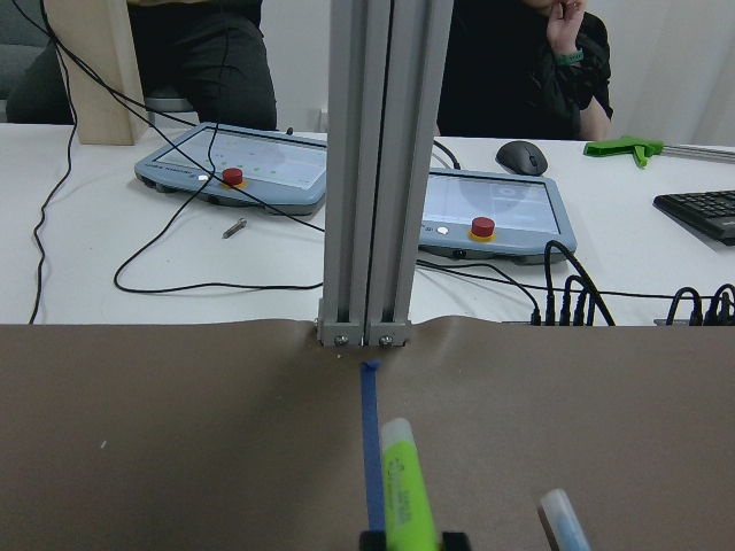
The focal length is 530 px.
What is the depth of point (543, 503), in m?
0.30
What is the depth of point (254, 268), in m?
0.66
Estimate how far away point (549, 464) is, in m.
0.33
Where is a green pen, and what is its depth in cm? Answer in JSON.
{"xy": [409, 522], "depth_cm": 16.3}
